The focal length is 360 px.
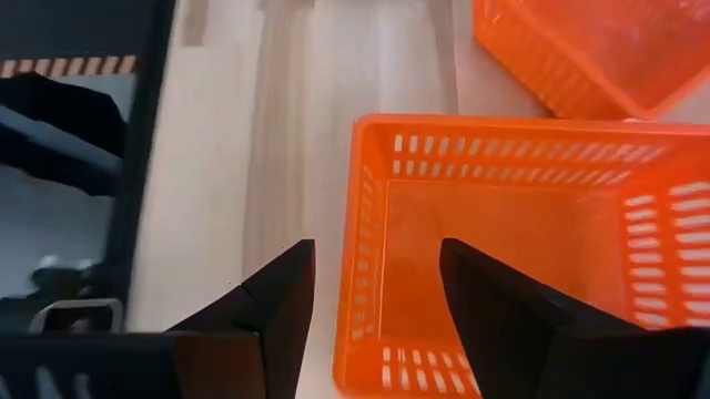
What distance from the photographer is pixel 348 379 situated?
136 mm

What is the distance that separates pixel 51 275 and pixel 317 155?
0.481 feet

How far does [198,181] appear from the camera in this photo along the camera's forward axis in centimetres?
21.7

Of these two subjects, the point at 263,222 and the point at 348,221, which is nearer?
the point at 348,221

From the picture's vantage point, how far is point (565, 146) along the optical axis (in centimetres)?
15.8

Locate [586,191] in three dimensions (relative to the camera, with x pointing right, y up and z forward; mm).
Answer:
(125, 4, 194)

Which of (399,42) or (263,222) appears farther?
(399,42)

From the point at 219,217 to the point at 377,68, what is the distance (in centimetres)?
13.1

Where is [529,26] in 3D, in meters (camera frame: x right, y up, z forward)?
(0.081, 0.079, 0.165)

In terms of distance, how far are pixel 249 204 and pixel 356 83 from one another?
0.097m

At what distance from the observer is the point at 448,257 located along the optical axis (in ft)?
0.322

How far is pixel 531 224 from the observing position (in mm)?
193

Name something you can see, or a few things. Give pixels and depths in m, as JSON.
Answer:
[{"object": "orange basket", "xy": [521, 249], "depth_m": 0.190}, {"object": "wooden table", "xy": [223, 166], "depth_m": 0.217}]

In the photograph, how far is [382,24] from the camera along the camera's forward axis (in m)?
0.232

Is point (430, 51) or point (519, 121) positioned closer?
point (519, 121)

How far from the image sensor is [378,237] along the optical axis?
18.7cm

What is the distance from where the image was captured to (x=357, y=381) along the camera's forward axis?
5.41 inches

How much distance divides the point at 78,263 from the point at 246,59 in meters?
0.156
